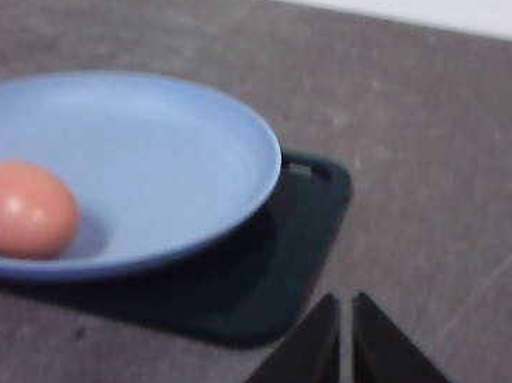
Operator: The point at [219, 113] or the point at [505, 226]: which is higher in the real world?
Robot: point at [219, 113]
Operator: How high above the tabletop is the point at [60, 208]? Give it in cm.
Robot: 4
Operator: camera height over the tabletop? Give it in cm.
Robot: 22
